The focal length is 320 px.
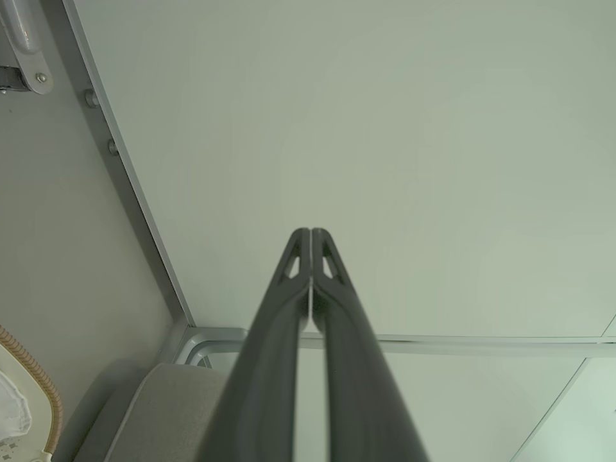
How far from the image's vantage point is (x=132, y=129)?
58.4 centimetres

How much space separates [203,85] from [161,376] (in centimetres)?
59.4

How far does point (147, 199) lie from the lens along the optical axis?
0.673 metres

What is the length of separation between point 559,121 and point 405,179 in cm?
25.9

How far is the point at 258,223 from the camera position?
68.7 cm

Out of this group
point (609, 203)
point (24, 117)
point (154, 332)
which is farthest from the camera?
point (154, 332)

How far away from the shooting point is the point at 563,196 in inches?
22.46

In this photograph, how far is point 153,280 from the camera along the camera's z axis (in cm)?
83.7

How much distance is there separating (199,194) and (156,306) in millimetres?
393

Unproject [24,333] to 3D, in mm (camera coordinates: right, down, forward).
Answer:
(-457, 167, 481)

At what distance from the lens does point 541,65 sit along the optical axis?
45.6 cm

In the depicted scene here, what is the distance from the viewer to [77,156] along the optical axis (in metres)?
0.583

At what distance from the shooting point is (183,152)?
603 millimetres

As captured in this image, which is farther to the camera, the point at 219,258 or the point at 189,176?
the point at 219,258

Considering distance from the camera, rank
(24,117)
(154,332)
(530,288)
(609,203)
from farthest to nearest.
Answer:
1. (154,332)
2. (530,288)
3. (609,203)
4. (24,117)

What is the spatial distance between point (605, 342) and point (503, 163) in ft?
1.991

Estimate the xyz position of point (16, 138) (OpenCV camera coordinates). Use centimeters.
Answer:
(-46.1, -14.5, 46.2)

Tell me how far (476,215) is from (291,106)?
0.415 m

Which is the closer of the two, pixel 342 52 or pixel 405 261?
pixel 342 52

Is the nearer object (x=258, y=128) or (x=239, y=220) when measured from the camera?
(x=258, y=128)

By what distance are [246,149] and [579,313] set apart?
86.1 centimetres

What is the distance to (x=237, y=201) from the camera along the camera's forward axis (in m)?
0.658

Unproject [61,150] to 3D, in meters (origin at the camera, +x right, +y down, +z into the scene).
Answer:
(-0.452, -0.148, 0.547)
